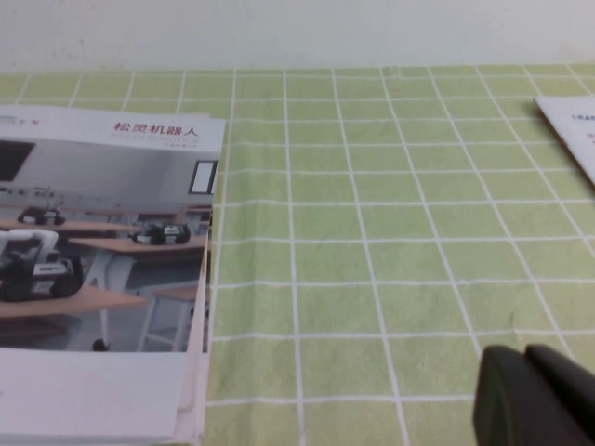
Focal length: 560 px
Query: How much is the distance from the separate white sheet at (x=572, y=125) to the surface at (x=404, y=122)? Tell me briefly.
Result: Somewhere around 5.8 in.
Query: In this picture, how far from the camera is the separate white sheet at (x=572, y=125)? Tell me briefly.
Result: Roughly 19.7 in.
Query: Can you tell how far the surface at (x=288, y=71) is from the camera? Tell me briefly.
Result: Approximately 22.0 in.
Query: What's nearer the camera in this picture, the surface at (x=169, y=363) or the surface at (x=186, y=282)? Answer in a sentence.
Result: Pretty sure it's the surface at (x=169, y=363).
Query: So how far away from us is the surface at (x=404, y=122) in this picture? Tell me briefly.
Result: About 19.7 in.
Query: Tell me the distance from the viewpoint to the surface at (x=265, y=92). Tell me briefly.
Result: 20.7 in.
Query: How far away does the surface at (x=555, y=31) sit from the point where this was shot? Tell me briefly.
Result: 22.6 in or so.
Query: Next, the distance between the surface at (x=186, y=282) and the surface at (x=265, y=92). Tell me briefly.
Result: About 10.0 in.
